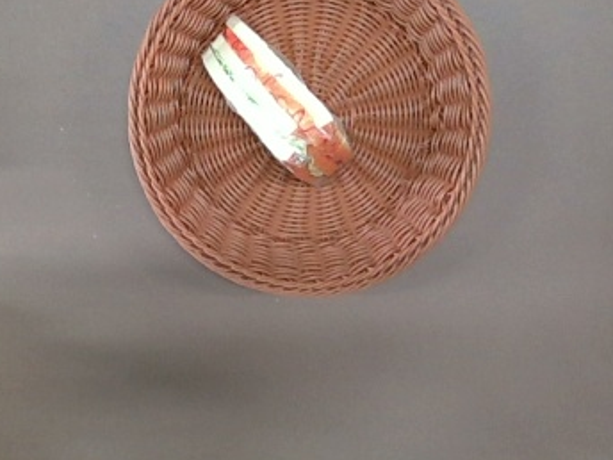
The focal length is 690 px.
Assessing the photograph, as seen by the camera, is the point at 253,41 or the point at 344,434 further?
the point at 344,434

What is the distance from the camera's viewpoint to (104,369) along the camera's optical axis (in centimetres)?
65.8

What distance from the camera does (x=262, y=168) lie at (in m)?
0.61

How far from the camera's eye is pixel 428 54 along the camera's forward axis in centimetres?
59.2

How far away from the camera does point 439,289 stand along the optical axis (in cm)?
65.4

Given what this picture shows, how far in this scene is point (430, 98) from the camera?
602mm

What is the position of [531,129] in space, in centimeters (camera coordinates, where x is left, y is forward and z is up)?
(-20.0, 62.9, 8.9)

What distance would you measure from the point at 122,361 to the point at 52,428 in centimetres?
10.3

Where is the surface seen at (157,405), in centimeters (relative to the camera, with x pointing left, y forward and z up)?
(14.7, 66.7, -17.3)

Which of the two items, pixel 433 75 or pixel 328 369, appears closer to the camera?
pixel 433 75

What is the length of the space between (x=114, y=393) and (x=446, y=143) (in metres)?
0.39

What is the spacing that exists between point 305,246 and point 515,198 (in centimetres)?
19.7

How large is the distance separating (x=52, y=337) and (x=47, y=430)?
9.8 centimetres

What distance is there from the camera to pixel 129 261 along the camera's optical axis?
63.9 cm

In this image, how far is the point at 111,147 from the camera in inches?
24.38

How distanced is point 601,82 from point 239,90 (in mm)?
320

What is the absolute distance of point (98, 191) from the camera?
62.6 centimetres

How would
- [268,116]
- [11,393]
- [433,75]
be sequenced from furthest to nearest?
1. [11,393]
2. [433,75]
3. [268,116]

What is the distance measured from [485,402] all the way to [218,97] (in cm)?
38.6

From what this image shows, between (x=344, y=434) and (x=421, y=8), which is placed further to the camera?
(x=344, y=434)

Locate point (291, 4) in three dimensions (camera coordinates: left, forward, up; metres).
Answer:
(0.013, 0.588, 0.189)

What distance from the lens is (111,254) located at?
0.64 metres

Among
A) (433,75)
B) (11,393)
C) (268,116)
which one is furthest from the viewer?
(11,393)
